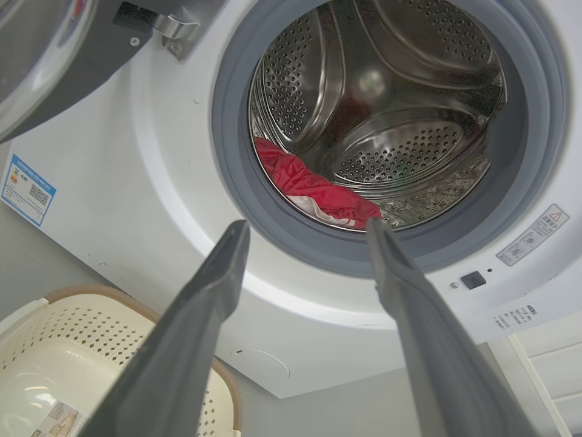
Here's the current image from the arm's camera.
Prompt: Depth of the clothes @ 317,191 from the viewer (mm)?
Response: 489 mm

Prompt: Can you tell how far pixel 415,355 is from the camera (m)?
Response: 0.064 m

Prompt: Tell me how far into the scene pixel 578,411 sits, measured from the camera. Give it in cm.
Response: 149.0 cm

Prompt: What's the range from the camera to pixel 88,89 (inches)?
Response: 9.9 in

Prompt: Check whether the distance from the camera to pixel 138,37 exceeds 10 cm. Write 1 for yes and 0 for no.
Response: 1

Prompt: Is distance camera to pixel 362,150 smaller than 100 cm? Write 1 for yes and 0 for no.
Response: 1

